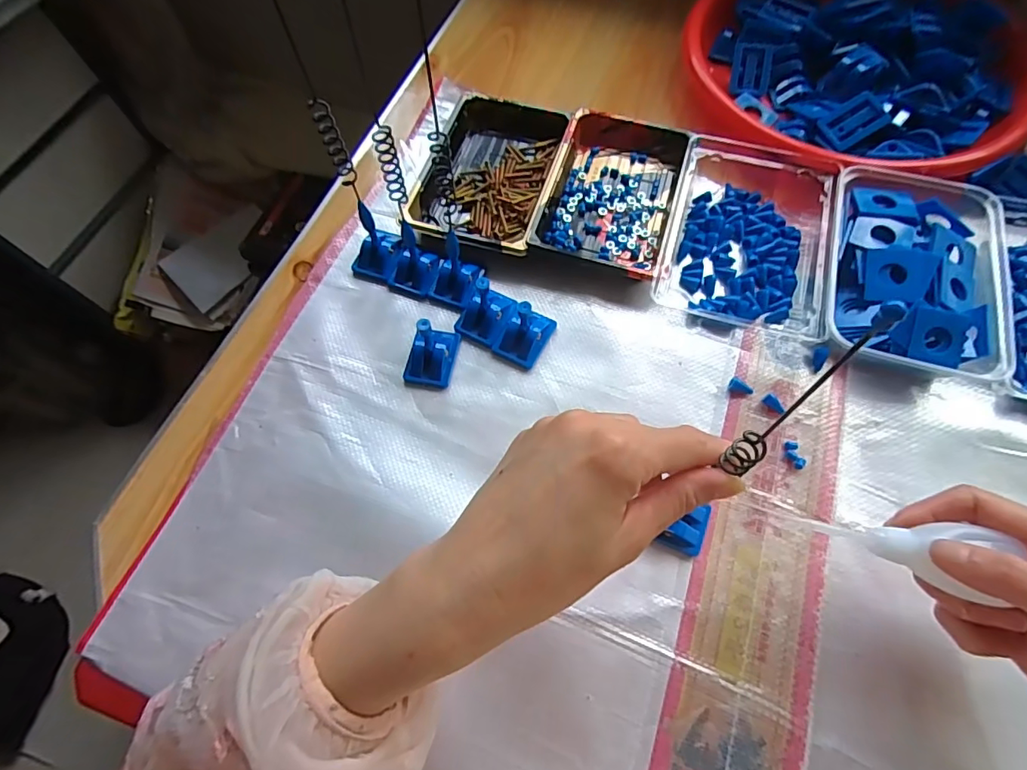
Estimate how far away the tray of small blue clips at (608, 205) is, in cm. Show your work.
Opposite edges: (628, 119), (589, 260)
Real size ≈ 12.1 cm
Apparent size = √((628 − 589)² + (260 − 119)²) = 146 px
Focal length ≈ 510 px
Depth = focal length × real size ÷ apparent size = 510 × 12.1 ÷ 146 = 42.3 cm
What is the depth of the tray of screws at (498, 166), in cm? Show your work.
Opposite edges: (512, 102), (464, 243)
Real size ≈ 12.7 cm
Apparent size = √((512 − 464)² + (243 − 102)²) = 149 px
Depth = focal length × real size ÷ apparent size = 510 × 12.7 ÷ 149 = 43.5 cm
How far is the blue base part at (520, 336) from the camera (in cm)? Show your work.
Opposite edges: (529, 303), (498, 356)
Real size ≈ 4.5 cm
Apparent size = √((529 − 498)² + (356 − 303)²) = 61 px
Depth = focal length × real size ÷ apparent size = 510 × 4.5 ÷ 61 = 37.6 cm
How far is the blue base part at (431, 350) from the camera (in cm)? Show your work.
Opposite edges: (428, 319), (410, 386)
Real size ≈ 4.9 cm
Apparent size = √((428 − 410)² + (386 − 319)²) = 69 px
Depth = focal length × real size ÷ apparent size = 510 × 4.9 ÷ 69 = 36.2 cm
